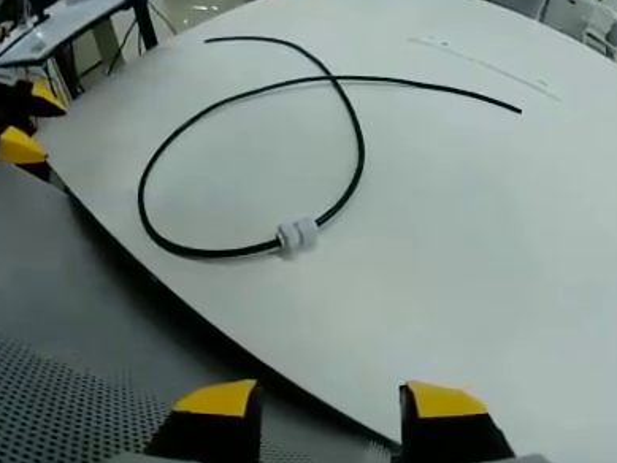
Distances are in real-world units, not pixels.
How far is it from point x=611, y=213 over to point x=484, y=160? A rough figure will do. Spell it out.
One hundred eighty-four millimetres

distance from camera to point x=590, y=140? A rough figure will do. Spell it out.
Three hundred sixty-one millimetres

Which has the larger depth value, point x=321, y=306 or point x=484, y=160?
Point x=484, y=160

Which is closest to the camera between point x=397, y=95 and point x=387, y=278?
Point x=387, y=278

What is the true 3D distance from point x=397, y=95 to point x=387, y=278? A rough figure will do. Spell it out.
Two hundred sixty-eight millimetres

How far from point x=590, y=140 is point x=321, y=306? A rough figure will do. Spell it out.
Four hundred seventy-five millimetres

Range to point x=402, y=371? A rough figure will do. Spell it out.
Two hundred twelve millimetres

